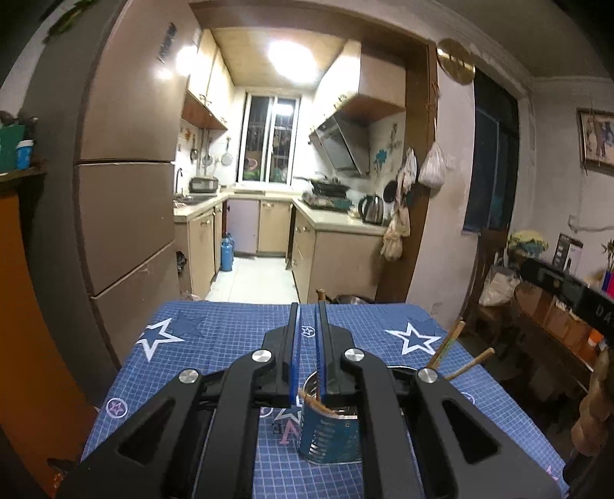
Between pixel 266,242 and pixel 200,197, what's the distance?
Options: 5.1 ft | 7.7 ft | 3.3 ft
3.3 ft
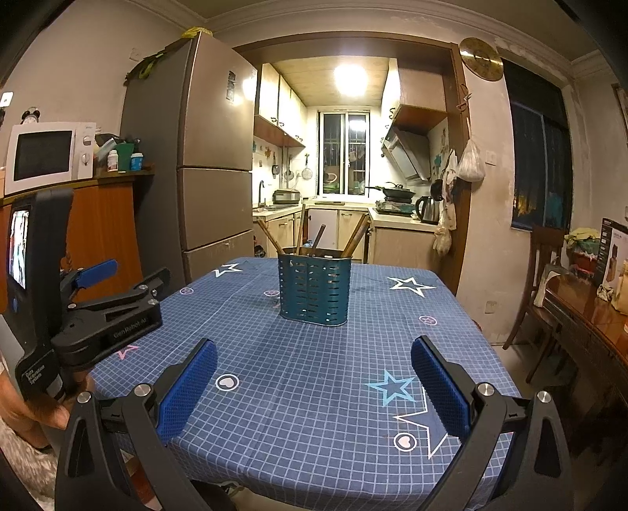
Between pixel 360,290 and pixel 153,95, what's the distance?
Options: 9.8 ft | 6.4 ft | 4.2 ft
4.2 ft
